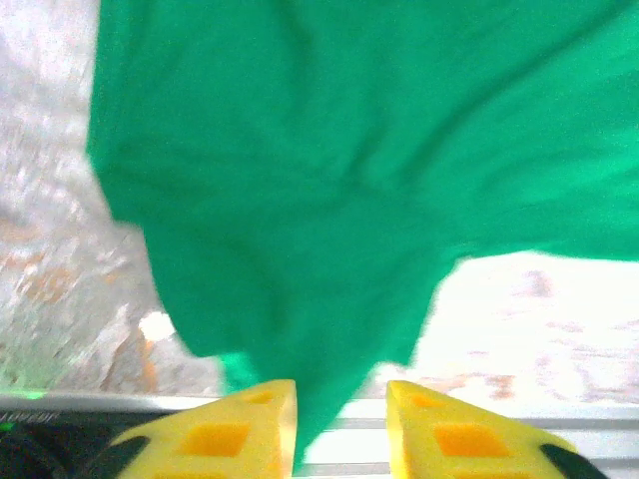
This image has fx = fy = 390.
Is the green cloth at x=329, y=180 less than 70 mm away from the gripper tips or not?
nope
